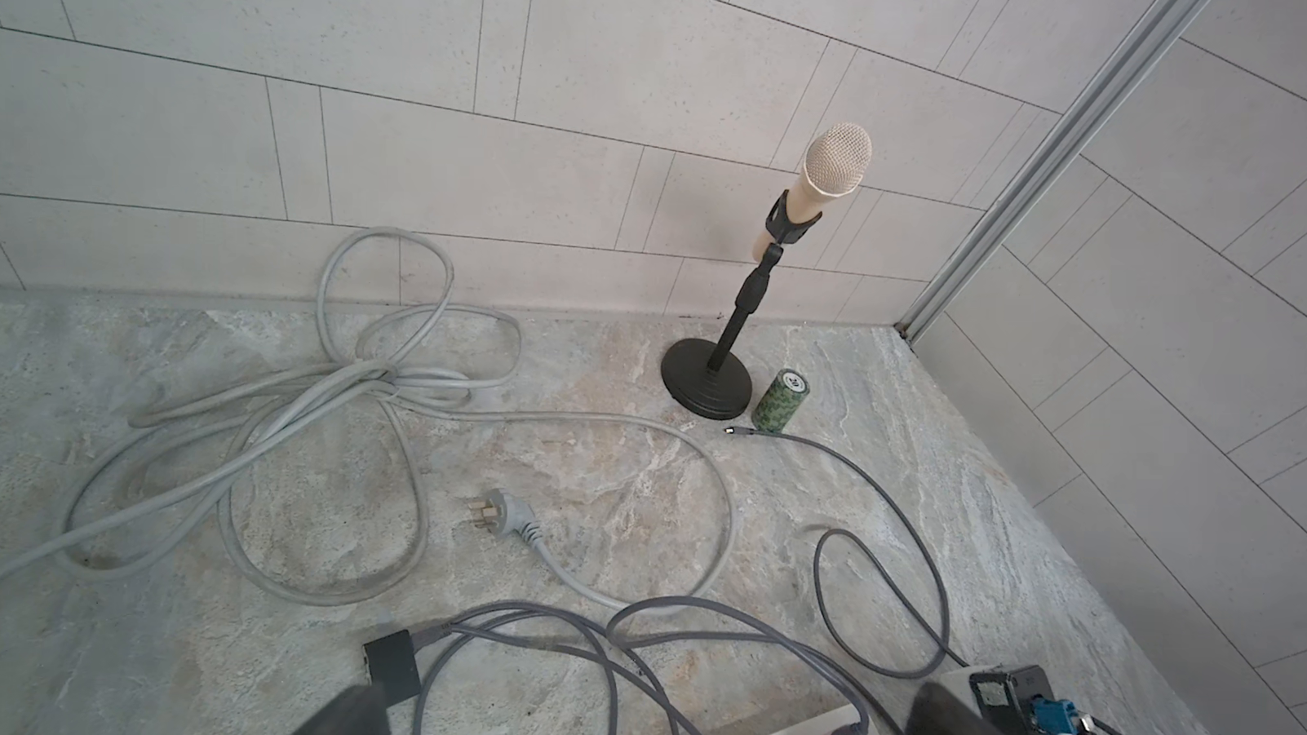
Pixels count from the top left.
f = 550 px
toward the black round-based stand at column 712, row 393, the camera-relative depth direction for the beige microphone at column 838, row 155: farther
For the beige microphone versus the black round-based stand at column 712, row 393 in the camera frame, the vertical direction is up.
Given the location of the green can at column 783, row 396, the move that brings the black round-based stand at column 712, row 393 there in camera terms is 0.07 meters to the right, 0.00 meters down and 0.02 meters back.
